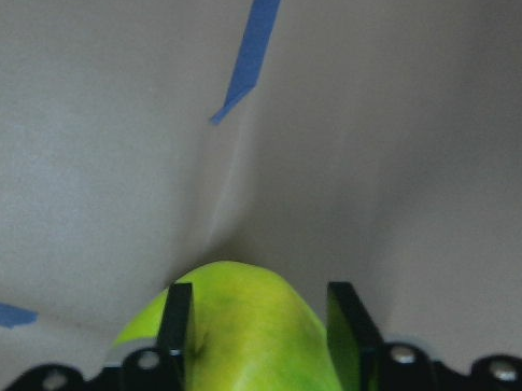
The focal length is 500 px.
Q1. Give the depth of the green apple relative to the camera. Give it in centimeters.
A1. 13.2 cm

